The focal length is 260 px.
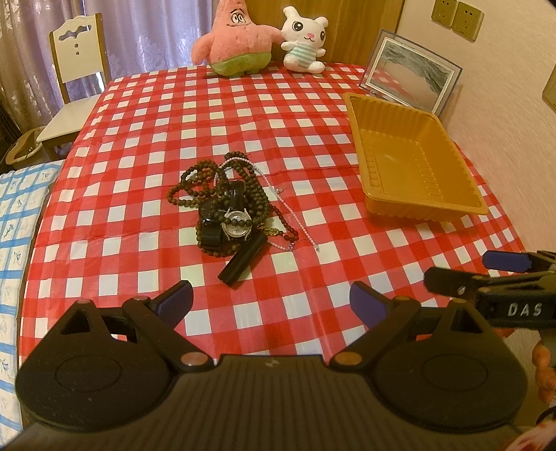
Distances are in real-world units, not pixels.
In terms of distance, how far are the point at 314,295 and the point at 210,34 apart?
578mm

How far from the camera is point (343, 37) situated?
23.50 inches

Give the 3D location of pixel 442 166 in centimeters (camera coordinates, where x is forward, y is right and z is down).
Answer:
(39.3, 29.4, -10.4)

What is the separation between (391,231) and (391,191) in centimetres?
7.5

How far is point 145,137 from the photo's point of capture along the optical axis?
1.338 feet

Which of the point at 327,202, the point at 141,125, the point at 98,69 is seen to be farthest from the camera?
the point at 98,69

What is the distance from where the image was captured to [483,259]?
0.200 metres

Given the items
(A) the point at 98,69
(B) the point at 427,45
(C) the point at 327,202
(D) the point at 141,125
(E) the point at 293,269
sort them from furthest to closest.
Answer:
1. (A) the point at 98,69
2. (B) the point at 427,45
3. (D) the point at 141,125
4. (C) the point at 327,202
5. (E) the point at 293,269

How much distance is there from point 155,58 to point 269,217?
145.6 cm

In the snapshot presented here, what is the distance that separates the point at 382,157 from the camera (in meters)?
0.422

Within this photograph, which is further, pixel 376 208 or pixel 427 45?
pixel 427 45

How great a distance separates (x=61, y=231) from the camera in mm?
282

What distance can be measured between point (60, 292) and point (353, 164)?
47.0 cm

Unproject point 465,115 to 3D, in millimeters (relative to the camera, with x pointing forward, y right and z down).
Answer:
(448, 436, -250)

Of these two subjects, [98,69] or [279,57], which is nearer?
[279,57]

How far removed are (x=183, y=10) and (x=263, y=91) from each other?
1.095 metres

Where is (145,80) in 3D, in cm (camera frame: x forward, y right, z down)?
(53.8, -34.3, -37.6)

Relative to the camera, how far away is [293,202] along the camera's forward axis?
0.352m

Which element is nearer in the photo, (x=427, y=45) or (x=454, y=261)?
(x=454, y=261)

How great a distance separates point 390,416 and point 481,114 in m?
0.622

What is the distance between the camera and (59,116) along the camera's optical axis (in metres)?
1.007

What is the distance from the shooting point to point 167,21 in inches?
40.09

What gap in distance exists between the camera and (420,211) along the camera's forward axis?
1.061 feet
